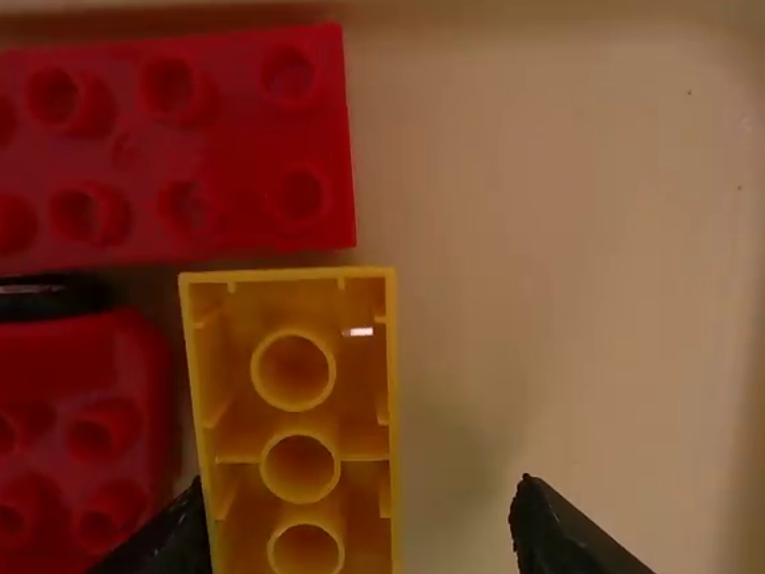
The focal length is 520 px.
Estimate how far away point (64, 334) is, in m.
0.081
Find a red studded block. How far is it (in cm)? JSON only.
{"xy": [128, 148], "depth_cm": 7.6}
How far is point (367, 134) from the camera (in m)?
0.092
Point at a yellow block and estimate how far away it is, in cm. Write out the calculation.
Position in the image: (302, 460)
Opposite edges: (198, 453), (396, 449)
Span in pixels = sqrt((396 - 198)**2 + (453 - 449)**2) = 198 px
True span ~ 3.1 cm
Distance from the camera = focal length * true span / span in pixels = 520 * 3.1 / 198 = 8.1 cm
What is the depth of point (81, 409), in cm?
8.4
